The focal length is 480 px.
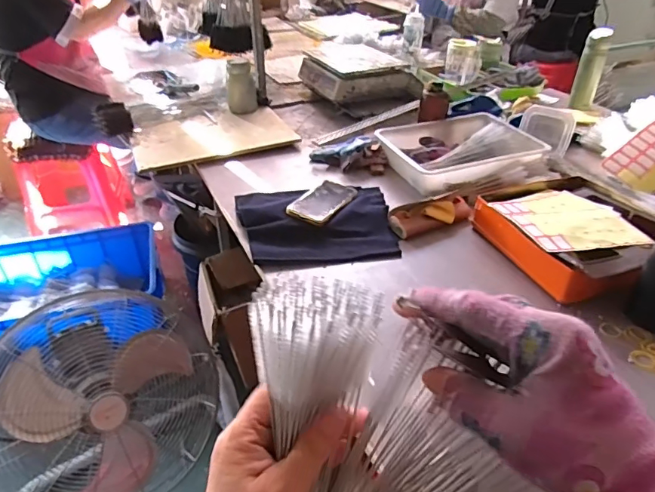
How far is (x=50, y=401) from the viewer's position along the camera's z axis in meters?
0.936

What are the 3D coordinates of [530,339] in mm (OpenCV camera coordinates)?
(94, 44, 221)

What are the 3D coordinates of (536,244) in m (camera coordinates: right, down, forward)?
(0.327, -0.002, 0.746)

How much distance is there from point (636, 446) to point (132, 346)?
3.268 ft

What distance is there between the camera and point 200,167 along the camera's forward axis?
1.066 metres

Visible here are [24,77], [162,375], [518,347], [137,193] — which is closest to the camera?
[518,347]

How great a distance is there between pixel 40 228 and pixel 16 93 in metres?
0.497

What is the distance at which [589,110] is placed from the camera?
1.352 m

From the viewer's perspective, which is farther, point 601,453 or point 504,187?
point 504,187

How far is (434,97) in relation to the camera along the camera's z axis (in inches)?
45.15

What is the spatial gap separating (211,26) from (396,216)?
3.006 feet

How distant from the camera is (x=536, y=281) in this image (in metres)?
0.735

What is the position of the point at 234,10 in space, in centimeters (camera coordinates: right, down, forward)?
(-26.0, -65.7, 132.7)

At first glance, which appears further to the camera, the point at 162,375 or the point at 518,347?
the point at 162,375

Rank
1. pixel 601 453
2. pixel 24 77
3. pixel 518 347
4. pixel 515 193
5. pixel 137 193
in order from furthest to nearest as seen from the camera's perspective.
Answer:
pixel 137 193 → pixel 24 77 → pixel 515 193 → pixel 518 347 → pixel 601 453

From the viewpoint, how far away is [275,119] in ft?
4.099

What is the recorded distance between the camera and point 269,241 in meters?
0.839

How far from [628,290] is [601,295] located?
0.123ft

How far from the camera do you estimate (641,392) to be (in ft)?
1.980

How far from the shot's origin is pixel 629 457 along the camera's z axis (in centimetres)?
19.5

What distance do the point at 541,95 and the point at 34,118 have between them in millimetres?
1610

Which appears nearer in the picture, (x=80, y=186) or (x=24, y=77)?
(x=24, y=77)

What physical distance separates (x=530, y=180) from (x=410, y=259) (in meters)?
0.318
